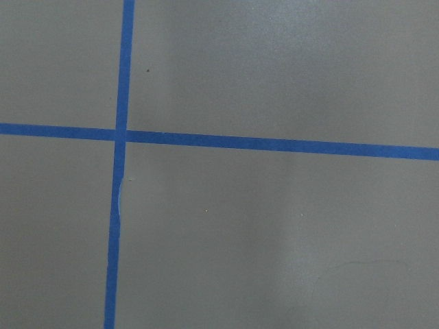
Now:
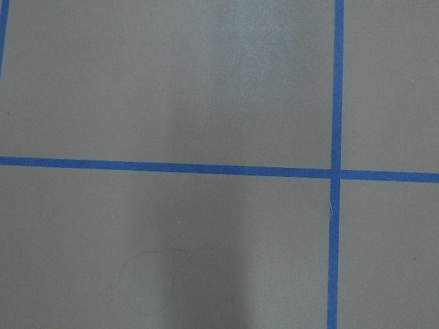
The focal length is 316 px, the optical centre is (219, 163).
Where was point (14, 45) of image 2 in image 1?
out of view
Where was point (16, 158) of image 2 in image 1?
[161, 134]
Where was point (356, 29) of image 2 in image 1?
out of view
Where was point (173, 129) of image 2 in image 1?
[390, 96]
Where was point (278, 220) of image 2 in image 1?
out of view
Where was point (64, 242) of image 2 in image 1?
[234, 249]
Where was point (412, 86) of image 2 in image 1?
out of view
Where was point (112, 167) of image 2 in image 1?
[300, 149]
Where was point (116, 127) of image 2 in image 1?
[306, 92]
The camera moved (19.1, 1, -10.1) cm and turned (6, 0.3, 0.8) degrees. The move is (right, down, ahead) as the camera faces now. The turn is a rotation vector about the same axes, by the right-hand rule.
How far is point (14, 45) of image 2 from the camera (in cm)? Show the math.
Match in image 1: out of view, so can't triangulate
Estimated depth ≈ 38.8 cm
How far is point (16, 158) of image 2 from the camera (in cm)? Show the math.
Match in image 1: (161, 134)
Lens distortion: small
Corrected for the turn = (161, 134) rotated by (-6, -0.3, -0.8) degrees = (159, 168)
Shift in x = 159 − 16 = 143 px
Pixels from centre = 159 − 219 = -60 px
Depth = (focal length × move right − pixels from centre × move ahead) / shift = (316 × 19.1 − (-60) × (-10.1)) / 143 = (6035.6 − 606) / 143 = 5429.6 / 143 = 38.0 cm
